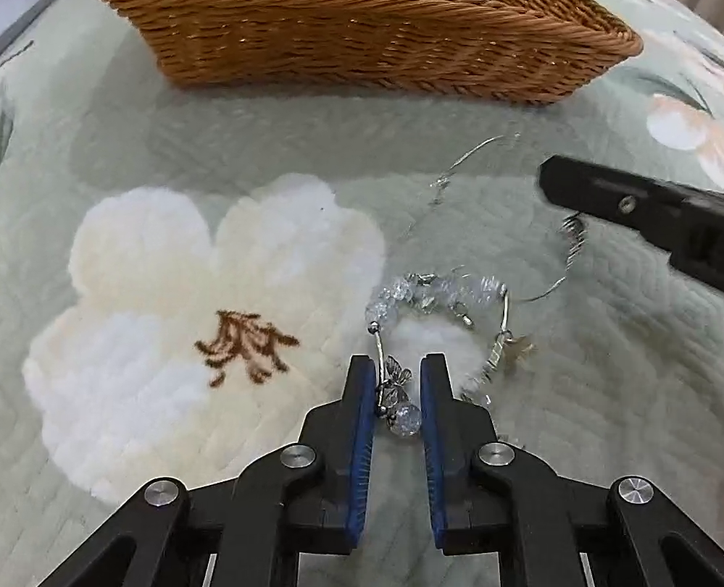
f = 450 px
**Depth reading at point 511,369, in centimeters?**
13.4cm

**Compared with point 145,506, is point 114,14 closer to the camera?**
nope

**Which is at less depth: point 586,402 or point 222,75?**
point 586,402

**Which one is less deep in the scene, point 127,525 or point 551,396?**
point 127,525

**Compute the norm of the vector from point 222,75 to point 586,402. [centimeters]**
20.4cm

